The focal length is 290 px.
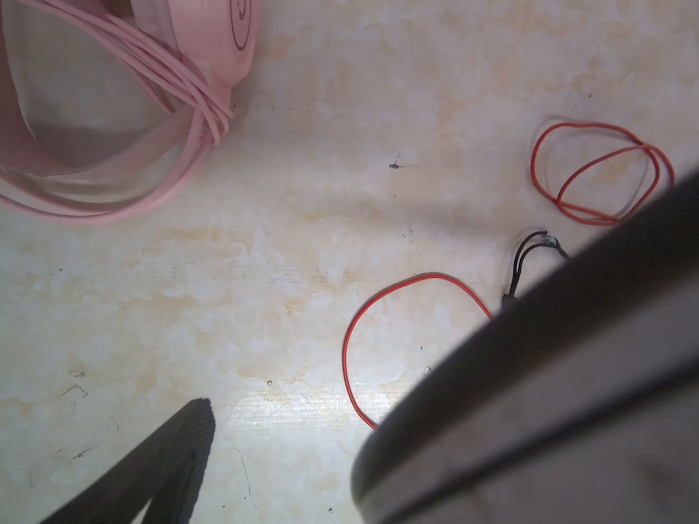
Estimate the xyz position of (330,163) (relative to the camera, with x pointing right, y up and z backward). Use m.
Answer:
(-0.016, 0.080, -0.250)

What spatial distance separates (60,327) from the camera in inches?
8.67

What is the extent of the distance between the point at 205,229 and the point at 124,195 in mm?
63

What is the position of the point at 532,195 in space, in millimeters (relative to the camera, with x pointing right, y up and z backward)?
(182, 62, -290)

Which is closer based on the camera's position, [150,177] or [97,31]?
[97,31]

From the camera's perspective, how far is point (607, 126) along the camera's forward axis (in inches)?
11.90

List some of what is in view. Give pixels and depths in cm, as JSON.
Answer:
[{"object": "pink headset", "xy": [204, 45], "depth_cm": 16.1}]

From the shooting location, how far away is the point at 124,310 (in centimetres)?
22.8

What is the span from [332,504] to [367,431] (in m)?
0.068

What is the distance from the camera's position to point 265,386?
0.832 ft

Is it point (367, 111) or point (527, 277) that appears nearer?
point (367, 111)

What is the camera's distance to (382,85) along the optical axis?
0.831 ft

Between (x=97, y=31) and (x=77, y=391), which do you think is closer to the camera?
(x=97, y=31)

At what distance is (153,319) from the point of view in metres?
0.232

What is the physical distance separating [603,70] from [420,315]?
0.304 meters

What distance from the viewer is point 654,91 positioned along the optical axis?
12.25 inches

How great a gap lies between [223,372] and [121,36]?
221 mm

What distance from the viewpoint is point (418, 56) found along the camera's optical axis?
0.845 ft
